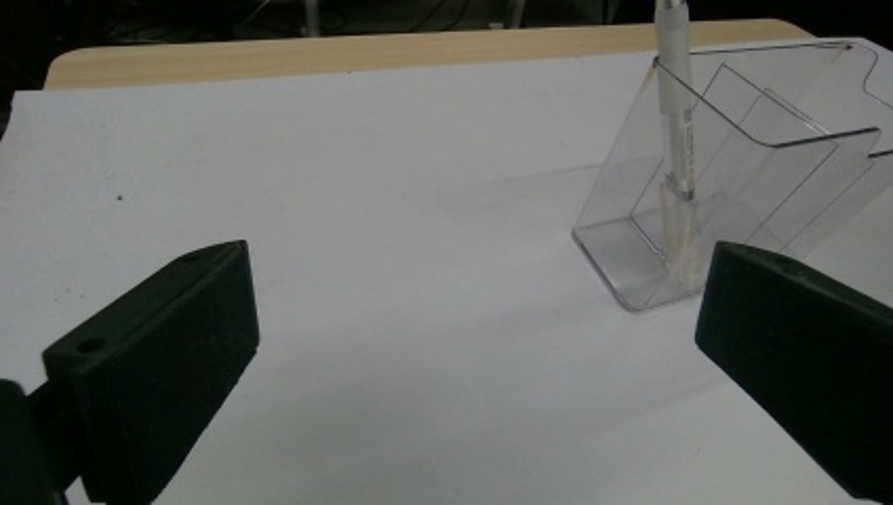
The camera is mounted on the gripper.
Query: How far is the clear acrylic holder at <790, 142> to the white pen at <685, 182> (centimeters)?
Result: 3.7 centimetres
